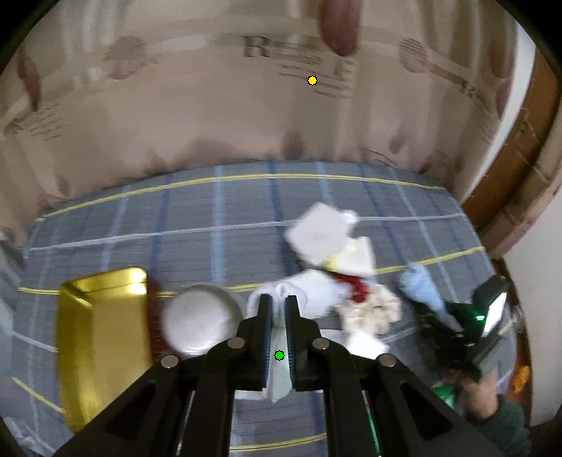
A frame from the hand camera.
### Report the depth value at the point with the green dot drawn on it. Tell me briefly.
The depth is 12.1 cm.

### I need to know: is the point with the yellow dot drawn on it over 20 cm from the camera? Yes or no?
Yes

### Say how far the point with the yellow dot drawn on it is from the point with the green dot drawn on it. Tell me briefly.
It's about 36.8 cm.

